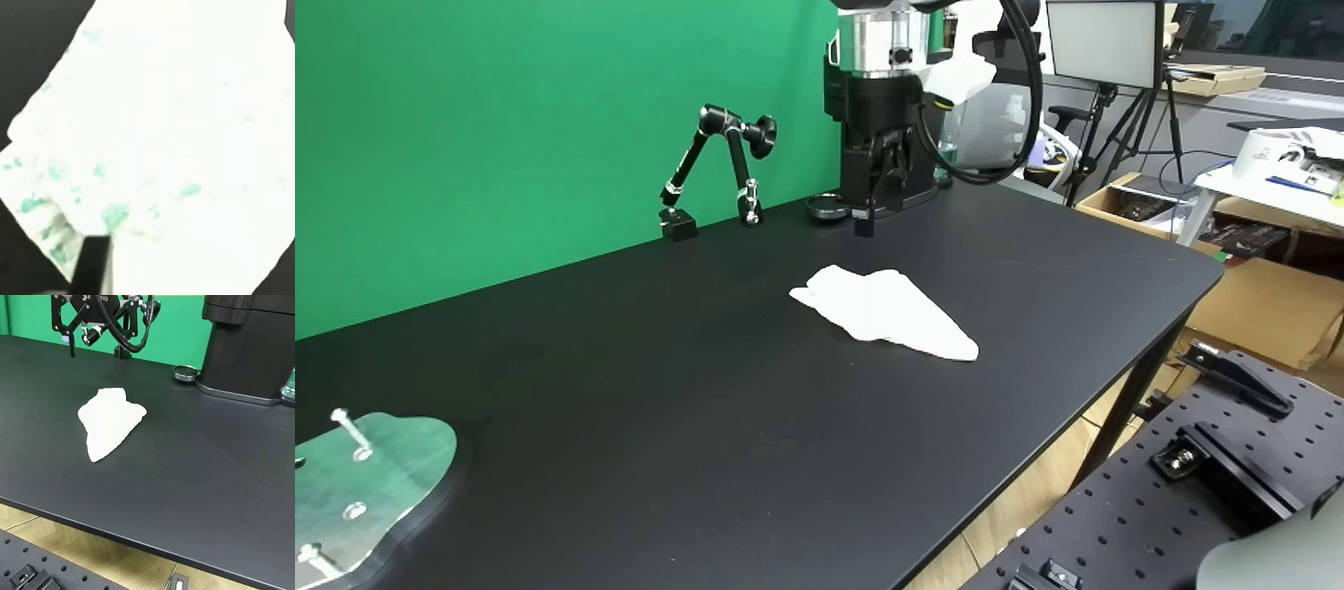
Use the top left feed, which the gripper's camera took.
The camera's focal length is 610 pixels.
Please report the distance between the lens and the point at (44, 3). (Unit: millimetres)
292 millimetres
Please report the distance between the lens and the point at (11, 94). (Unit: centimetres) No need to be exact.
30 centimetres
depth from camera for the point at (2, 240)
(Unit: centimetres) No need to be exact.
32 centimetres
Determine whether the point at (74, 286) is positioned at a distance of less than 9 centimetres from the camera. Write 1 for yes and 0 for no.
0
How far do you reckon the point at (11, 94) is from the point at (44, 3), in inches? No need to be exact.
2 inches
